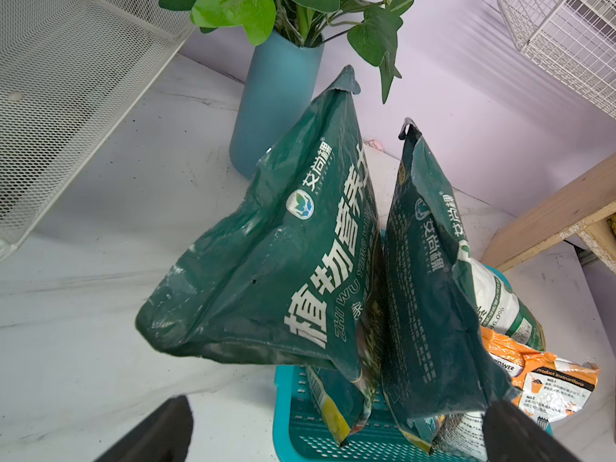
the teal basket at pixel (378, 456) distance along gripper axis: 0.114 m
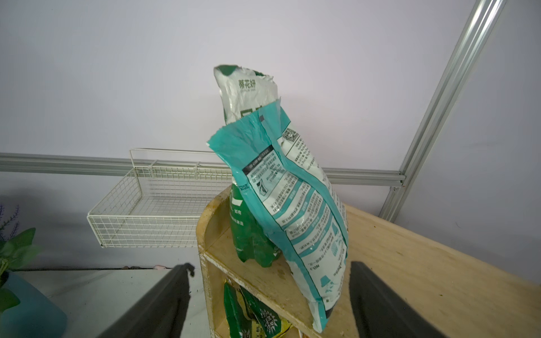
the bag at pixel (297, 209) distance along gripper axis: 0.068 m
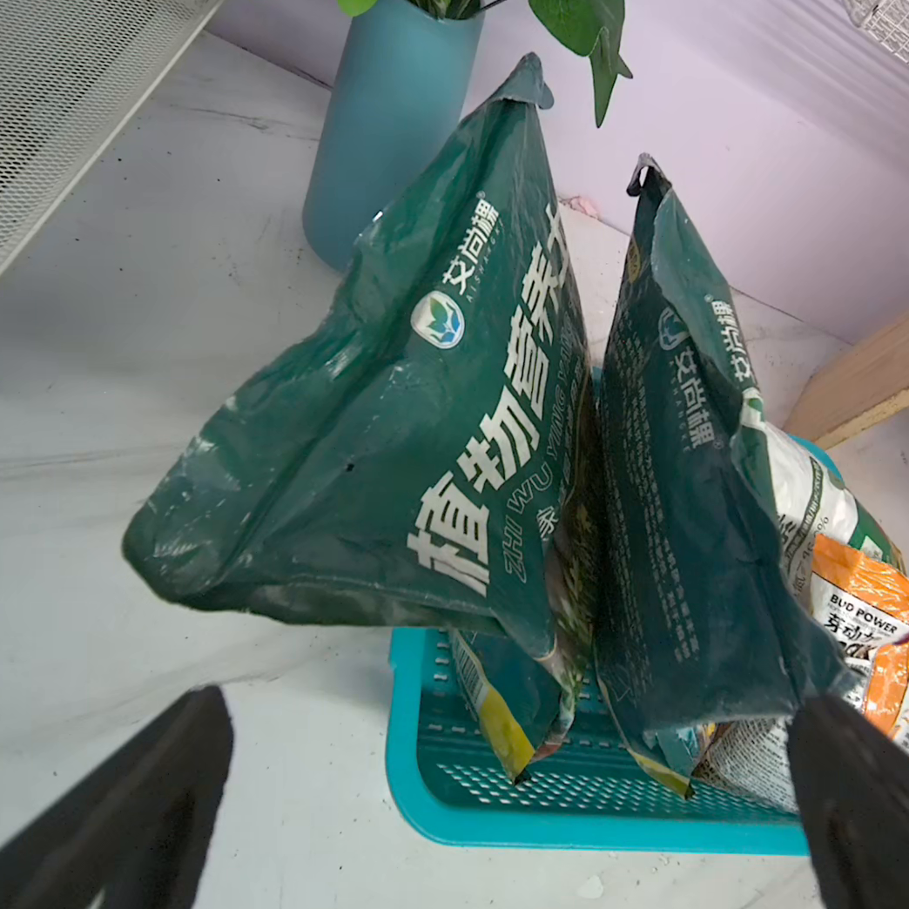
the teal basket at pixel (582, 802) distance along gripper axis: 0.113 m
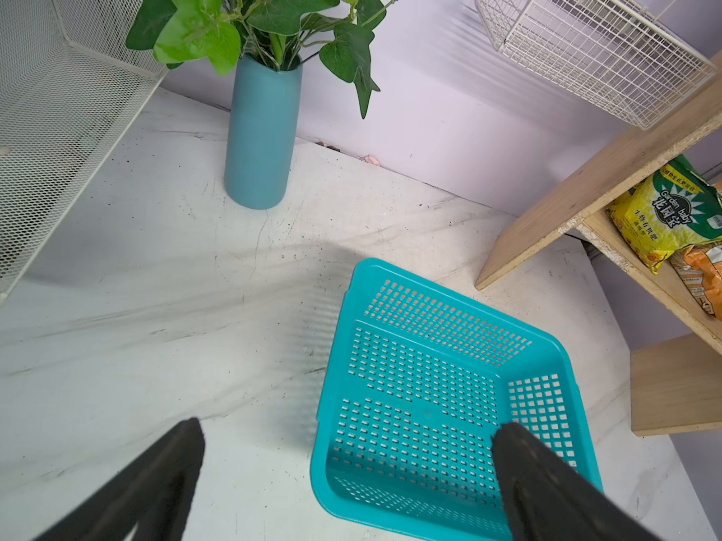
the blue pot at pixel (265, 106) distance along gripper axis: 0.337 m
